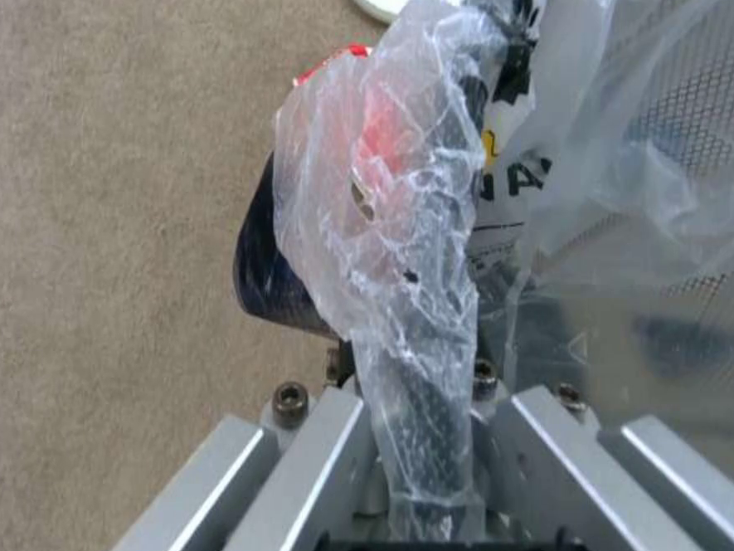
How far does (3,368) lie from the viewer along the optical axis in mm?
348

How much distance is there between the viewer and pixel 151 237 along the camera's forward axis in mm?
400

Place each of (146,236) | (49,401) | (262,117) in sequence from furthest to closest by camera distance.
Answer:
(262,117)
(146,236)
(49,401)

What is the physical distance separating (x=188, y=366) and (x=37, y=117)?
253mm

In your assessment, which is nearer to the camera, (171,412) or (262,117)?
(171,412)

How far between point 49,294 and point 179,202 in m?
0.132

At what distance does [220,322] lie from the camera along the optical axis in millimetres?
393

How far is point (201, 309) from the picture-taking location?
39.3 centimetres

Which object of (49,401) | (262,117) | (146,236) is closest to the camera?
(49,401)

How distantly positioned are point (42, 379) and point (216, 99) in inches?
10.42

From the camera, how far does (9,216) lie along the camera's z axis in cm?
38.0

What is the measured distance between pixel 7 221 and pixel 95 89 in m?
0.132

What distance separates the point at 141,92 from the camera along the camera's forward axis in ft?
1.431

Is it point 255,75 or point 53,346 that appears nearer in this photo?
point 53,346

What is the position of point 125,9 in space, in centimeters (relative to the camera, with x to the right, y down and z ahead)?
(-27.4, -22.6, 45.6)

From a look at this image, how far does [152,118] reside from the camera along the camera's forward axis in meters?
0.431

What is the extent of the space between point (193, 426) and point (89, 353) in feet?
0.356

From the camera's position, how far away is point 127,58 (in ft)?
1.452

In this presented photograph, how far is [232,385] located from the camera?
38.1 centimetres

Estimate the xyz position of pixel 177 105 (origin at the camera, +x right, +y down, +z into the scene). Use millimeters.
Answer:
(-206, -138, 440)

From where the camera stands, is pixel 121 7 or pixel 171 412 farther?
pixel 121 7

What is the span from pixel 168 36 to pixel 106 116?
9.9 cm

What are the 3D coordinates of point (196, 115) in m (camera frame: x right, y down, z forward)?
(-0.185, -0.130, 0.441)
